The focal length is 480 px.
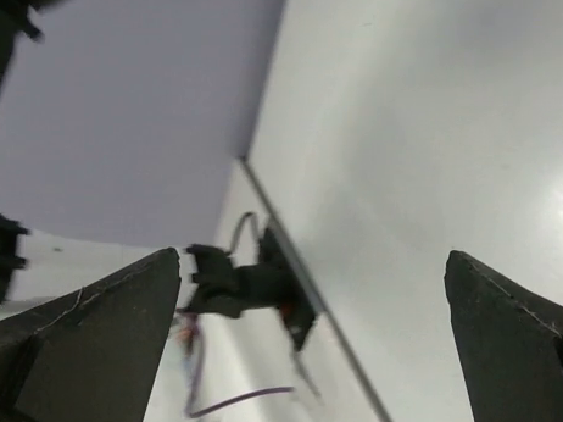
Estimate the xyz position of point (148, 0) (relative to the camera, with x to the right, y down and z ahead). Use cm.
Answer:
(-19.3, -30.6, 70.8)

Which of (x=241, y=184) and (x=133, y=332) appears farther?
(x=241, y=184)

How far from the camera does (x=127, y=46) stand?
73.8cm

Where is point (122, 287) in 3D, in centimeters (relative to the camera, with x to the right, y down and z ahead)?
(-3.7, 1.8, 11.5)

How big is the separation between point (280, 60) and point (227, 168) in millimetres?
273

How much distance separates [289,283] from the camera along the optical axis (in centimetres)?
67.4

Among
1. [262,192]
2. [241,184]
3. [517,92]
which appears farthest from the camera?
[241,184]

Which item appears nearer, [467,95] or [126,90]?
[467,95]

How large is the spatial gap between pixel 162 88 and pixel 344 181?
395mm

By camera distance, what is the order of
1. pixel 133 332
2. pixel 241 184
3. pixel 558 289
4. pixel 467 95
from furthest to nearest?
pixel 241 184 → pixel 467 95 → pixel 558 289 → pixel 133 332

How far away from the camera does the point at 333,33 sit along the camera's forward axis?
0.573 m

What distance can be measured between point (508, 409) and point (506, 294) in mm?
23

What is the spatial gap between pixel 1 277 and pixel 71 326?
1.518 feet

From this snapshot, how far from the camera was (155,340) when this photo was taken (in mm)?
134

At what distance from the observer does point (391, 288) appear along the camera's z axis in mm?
466

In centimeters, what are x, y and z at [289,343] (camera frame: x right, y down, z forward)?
(1.2, 18.4, 67.3)

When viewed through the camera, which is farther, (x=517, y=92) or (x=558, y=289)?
(x=517, y=92)

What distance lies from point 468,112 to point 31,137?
2.191ft

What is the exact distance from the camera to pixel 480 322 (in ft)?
0.360

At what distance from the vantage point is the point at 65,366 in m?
0.091

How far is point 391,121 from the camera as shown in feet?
1.532

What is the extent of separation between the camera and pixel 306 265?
2.067 ft

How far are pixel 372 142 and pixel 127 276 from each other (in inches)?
16.14
